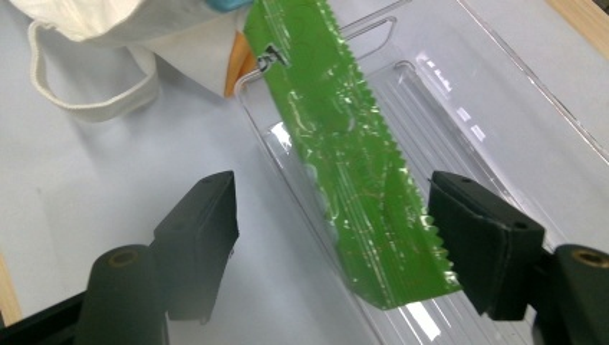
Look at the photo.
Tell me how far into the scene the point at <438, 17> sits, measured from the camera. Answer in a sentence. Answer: The z-distance from the camera to the point at <438, 17> is 28.6 cm.
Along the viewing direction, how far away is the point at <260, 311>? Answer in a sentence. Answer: The point at <260, 311> lies at roughly 21.1 cm from the camera.
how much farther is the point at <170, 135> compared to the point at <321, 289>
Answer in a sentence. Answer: Seen from the camera, the point at <170, 135> lies further off than the point at <321, 289> by about 3.4 cm.
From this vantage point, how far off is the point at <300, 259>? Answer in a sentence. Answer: By my estimate, the point at <300, 259> is 22.0 cm from the camera.
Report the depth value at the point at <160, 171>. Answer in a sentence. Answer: The point at <160, 171> lies at roughly 23.9 cm from the camera.
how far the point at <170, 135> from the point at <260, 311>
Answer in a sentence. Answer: The estimated distance from the point at <260, 311> to the point at <170, 135> is 15.0 cm.
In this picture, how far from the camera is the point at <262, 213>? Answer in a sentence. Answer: The point at <262, 213> sits 23.0 cm from the camera.
